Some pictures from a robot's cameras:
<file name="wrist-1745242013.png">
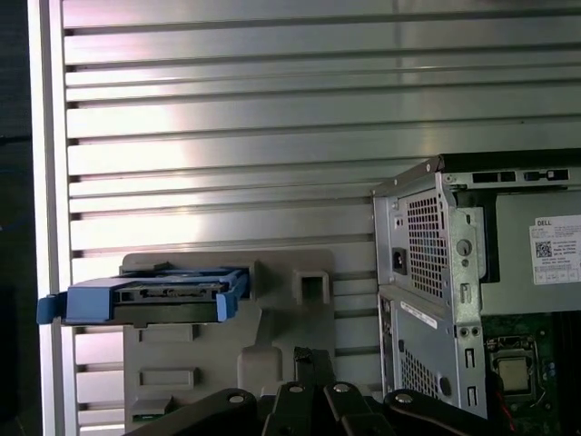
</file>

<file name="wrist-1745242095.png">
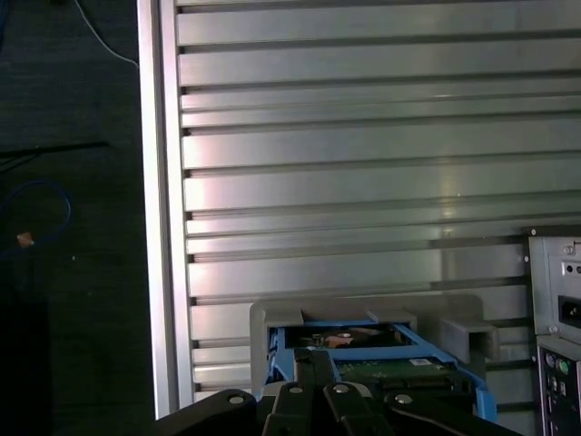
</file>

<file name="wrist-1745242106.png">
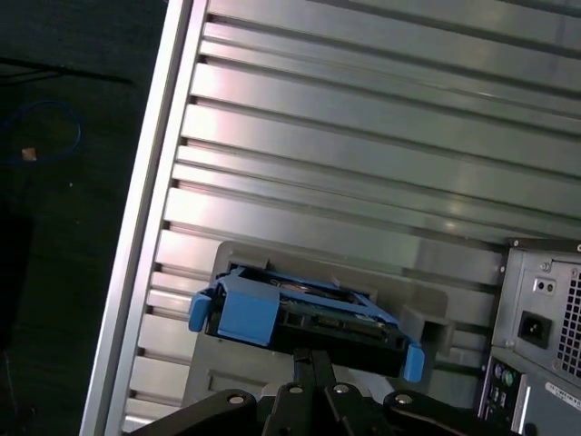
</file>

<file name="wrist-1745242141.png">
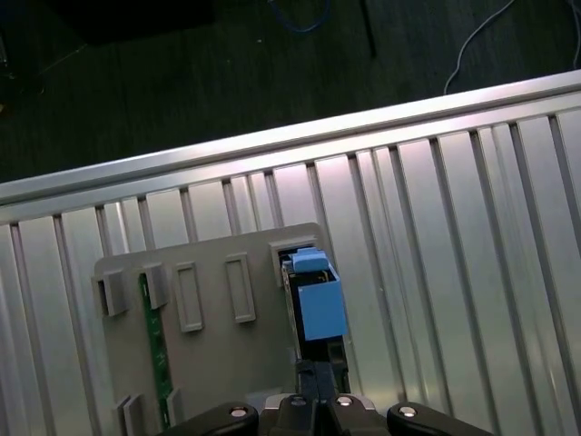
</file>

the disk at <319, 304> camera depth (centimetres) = 17.1
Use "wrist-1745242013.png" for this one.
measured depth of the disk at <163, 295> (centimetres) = 22.6
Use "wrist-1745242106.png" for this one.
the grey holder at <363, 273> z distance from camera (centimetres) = 33.2
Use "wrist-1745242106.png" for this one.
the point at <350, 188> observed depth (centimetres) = 33.7
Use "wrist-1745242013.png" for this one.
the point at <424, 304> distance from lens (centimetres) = 26.6
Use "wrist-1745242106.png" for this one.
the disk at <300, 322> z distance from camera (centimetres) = 17.9
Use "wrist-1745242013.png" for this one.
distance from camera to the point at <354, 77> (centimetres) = 38.9
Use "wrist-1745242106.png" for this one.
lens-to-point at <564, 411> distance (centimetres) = 23.9
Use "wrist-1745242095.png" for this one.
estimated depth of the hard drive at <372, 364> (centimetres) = 20.9
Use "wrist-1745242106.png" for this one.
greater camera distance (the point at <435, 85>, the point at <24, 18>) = point at <24, 18>
